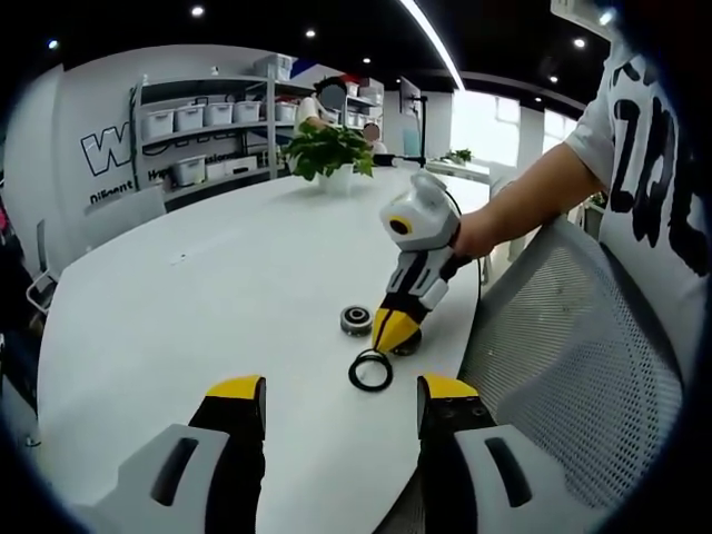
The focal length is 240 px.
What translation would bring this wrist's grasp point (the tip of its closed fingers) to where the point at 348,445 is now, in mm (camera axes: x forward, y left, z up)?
(52, 6, -96)

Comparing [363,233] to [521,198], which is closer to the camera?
[521,198]

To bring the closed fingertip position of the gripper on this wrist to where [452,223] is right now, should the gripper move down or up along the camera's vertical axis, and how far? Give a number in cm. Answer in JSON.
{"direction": "up", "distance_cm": 11.2}

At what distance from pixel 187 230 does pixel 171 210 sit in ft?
6.583

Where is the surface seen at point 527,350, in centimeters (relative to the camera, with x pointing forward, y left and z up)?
(20.1, -20.0, -9.1)

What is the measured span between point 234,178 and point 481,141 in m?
4.911

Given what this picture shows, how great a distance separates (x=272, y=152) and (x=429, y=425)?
9.117 feet

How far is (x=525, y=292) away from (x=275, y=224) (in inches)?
23.94

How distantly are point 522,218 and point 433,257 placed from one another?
5.83 inches

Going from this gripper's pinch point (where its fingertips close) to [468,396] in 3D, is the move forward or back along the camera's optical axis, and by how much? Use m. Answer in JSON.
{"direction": "back", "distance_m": 0.034}

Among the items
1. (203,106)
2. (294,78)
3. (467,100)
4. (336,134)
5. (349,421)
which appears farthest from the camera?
(467,100)

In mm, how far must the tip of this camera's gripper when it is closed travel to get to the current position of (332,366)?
140

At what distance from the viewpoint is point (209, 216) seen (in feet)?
2.382

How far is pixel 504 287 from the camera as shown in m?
0.311

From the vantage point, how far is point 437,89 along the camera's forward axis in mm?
3985

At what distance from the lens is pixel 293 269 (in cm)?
42.0

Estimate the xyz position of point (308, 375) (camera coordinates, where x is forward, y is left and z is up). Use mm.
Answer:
(235, 46, -113)

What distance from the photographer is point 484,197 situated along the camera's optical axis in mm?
1050

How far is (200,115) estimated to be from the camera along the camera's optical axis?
145.0 cm

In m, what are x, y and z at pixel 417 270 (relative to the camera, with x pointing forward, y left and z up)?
(0.274, -0.079, 0.000)

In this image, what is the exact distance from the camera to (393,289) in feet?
0.897

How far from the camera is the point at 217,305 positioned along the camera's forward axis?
32.6 cm

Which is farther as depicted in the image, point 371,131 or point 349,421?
point 371,131

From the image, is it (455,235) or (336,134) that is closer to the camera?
(455,235)

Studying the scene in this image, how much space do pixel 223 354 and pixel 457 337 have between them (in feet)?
0.990

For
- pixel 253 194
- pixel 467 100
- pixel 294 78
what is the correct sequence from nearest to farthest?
pixel 253 194
pixel 294 78
pixel 467 100

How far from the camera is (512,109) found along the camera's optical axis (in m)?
3.314
